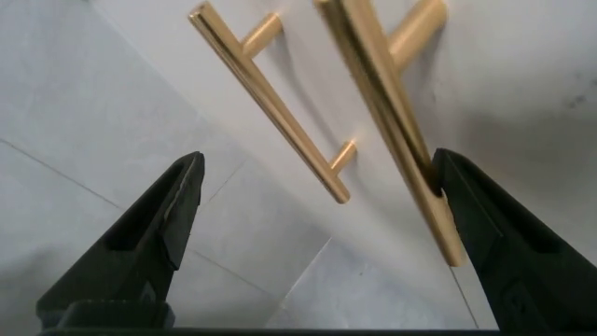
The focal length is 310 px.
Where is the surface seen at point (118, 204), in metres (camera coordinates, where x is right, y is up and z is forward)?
(-0.282, -0.059, 0.479)

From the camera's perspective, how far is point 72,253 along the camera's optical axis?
1.530 ft

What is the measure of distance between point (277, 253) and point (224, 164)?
27.3 centimetres

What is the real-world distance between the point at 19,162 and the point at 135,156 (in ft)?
0.444

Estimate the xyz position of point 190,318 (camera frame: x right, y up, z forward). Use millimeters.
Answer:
(-227, -323, 647)

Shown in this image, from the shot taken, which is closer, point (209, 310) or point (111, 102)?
point (111, 102)

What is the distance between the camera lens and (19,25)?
352mm

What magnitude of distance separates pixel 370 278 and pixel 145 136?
592mm

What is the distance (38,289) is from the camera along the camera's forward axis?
0.463m

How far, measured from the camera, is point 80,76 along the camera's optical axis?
397 mm

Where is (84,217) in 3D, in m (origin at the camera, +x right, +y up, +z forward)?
(-0.322, -0.077, 0.458)

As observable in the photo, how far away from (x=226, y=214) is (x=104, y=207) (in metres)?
0.205

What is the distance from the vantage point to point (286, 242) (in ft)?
2.349

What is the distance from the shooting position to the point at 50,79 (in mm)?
382

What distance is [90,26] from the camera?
385 mm

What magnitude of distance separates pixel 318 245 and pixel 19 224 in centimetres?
58.0

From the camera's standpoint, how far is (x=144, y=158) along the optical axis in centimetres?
47.5

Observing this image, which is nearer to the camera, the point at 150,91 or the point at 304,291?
the point at 150,91

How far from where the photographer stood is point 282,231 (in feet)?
2.272

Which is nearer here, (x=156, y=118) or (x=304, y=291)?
(x=156, y=118)

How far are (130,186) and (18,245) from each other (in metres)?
0.161
